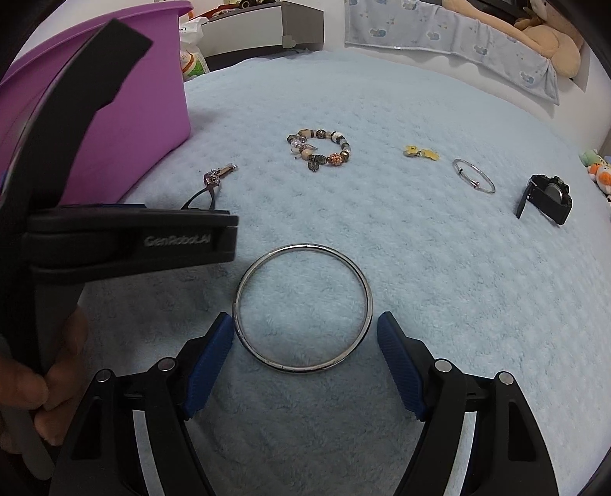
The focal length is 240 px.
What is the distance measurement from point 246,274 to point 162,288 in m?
0.05

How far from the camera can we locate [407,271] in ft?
0.41

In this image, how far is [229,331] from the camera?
102 millimetres

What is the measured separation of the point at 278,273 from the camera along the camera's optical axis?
12.7 centimetres

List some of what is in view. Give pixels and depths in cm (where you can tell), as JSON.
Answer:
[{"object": "large silver bangle", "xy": [302, 309]}, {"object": "black watch", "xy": [546, 198]}, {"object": "thin silver bangle", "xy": [473, 175]}, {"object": "pale blue blanket", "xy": [421, 268], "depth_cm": 12.7}, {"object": "beaded bracelet", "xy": [320, 148]}]

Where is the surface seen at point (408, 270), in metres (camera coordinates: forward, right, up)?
(0.126, 0.059, -0.012)

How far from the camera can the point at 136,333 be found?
10.3 cm

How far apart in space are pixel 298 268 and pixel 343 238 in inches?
1.33

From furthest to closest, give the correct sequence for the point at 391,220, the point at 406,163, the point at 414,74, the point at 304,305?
the point at 414,74, the point at 406,163, the point at 391,220, the point at 304,305

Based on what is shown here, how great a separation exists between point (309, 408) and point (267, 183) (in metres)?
0.15

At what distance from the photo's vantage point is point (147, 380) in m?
0.06

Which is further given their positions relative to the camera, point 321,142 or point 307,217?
point 321,142

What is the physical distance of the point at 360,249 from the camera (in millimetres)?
136

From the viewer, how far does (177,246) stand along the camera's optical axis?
0.08m

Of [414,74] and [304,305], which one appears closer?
[304,305]

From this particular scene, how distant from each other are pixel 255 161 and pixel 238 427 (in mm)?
197

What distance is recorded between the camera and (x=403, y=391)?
0.07 m

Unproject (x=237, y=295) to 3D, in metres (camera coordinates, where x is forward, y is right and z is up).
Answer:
(0.118, -0.035, -0.024)
